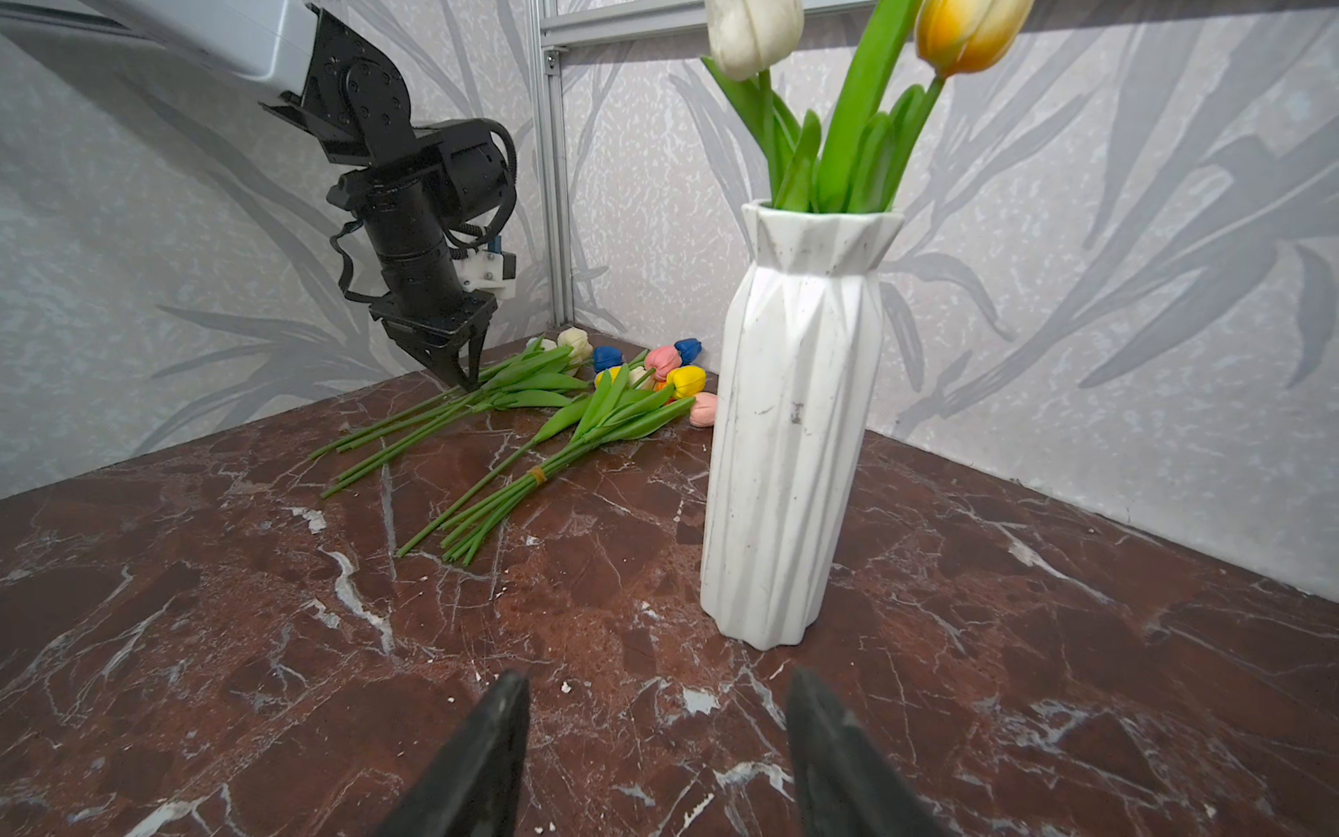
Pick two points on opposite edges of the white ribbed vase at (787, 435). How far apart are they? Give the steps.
Real size ≈ 23.5 cm
Endpoints: (754, 646), (823, 214)
Size in the image = √((823 − 754)² + (646 − 214)²) = 437 px
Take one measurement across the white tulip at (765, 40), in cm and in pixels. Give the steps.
Real size ≈ 3.4 cm
Endpoints: (709, 40), (798, 40)
Size in the image = 798 − 709 = 89 px
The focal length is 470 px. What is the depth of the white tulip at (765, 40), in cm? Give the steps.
Distance from the camera = focal length × real size ÷ size in the image = 470 × 3.4 ÷ 89 = 18.0 cm
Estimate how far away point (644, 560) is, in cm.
36.4
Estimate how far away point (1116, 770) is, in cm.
24.8
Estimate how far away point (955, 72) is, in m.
0.176
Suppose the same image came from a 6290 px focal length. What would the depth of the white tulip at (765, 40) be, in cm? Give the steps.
Distance from the camera = focal length × real size ÷ size in the image = 6290 × 3.4 ÷ 89 = 240.3 cm
